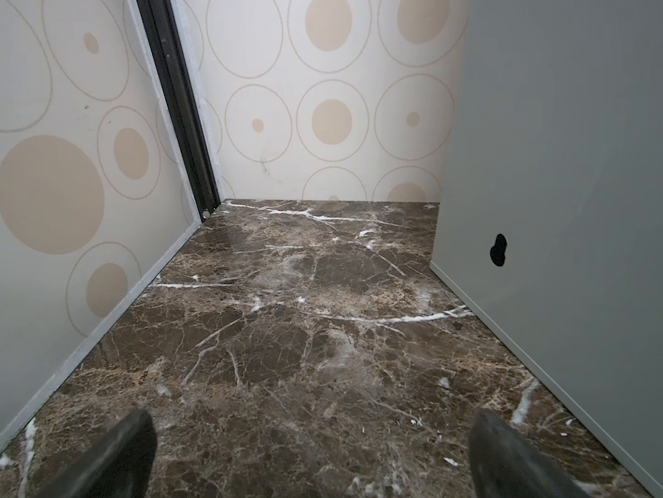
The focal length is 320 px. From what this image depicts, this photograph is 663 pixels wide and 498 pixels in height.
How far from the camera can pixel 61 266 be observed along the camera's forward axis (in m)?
0.298

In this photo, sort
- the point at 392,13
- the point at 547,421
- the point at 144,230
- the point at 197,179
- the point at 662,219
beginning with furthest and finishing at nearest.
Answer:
1. the point at 197,179
2. the point at 144,230
3. the point at 392,13
4. the point at 547,421
5. the point at 662,219

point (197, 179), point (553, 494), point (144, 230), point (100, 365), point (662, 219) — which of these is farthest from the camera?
point (197, 179)

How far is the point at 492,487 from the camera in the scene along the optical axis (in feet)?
0.283

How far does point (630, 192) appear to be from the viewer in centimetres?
15.7

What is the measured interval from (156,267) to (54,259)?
0.140 m

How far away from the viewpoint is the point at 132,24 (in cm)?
37.6

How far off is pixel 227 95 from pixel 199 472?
1.418 ft

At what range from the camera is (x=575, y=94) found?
6.66 inches

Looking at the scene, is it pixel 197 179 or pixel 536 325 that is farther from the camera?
pixel 197 179

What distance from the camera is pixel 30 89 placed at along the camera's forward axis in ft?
0.866

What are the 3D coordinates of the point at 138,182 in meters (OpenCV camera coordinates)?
(-0.251, -0.080, 0.396)

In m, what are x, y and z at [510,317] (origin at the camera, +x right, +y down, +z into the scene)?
(0.132, 0.047, 0.244)

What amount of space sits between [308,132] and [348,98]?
0.237 ft

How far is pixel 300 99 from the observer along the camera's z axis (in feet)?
1.454

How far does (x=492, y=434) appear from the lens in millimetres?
87

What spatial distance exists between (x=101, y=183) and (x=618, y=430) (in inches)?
18.62

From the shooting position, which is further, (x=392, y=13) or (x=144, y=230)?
(x=144, y=230)

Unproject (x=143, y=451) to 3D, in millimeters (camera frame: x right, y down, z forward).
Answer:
(-52, 52, 84)

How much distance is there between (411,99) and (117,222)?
1.306ft

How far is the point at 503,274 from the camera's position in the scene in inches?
9.52

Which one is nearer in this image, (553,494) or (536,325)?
(553,494)

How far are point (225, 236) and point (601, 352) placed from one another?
1.207 ft
